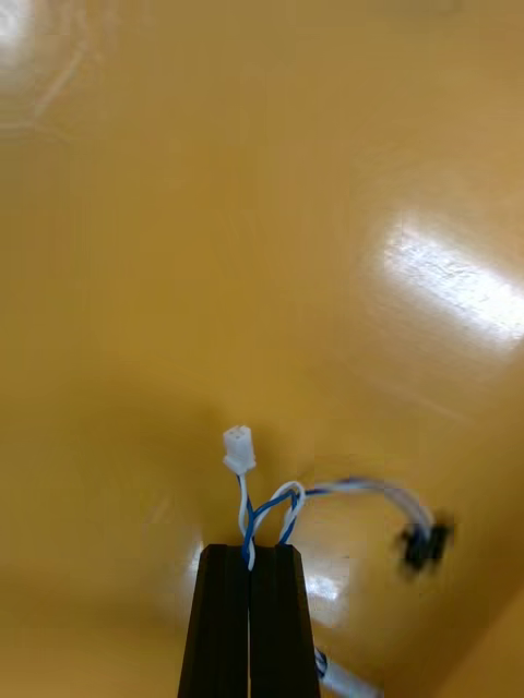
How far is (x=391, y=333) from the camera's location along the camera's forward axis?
0.096 meters

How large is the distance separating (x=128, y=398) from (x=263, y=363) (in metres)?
0.031

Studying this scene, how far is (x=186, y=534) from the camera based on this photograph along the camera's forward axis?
0.108 metres

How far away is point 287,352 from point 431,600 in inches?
3.39

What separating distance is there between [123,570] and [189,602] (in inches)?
0.79

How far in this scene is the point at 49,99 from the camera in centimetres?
7.9

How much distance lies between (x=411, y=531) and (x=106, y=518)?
78mm

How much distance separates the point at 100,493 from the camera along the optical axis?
0.102 m

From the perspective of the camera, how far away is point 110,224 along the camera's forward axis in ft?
0.280

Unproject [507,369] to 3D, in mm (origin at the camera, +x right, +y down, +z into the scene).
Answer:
(60, 5, 101)

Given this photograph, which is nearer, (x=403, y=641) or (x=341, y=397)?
(x=341, y=397)

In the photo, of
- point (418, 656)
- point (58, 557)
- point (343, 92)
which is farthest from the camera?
point (418, 656)

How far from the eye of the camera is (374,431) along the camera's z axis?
0.103 m

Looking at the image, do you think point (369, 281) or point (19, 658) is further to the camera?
point (19, 658)

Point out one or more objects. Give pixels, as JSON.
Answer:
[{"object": "blue-white cable", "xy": [270, 504]}]

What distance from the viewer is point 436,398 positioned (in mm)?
102

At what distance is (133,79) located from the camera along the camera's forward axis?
0.079 m

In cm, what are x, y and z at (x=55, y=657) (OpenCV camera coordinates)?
(-5.4, 8.4, 11.6)
